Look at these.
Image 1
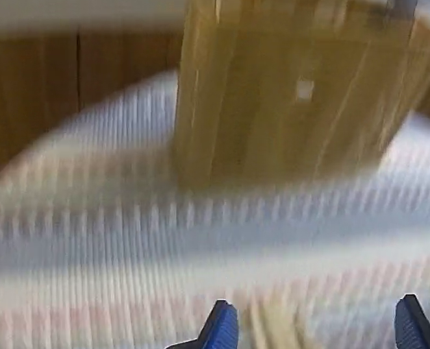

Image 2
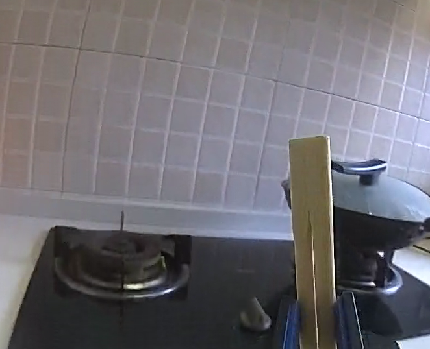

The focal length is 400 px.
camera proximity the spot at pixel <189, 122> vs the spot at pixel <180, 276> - the spot at pixel <180, 276>
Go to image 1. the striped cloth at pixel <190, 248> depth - 28 centimetres
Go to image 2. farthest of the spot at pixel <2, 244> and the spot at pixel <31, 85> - the spot at pixel <31, 85>
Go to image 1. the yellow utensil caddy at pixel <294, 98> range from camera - 26 centimetres
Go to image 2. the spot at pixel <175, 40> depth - 84 centimetres
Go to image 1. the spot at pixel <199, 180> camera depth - 30 centimetres
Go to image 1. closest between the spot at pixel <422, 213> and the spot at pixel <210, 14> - the spot at pixel <210, 14>
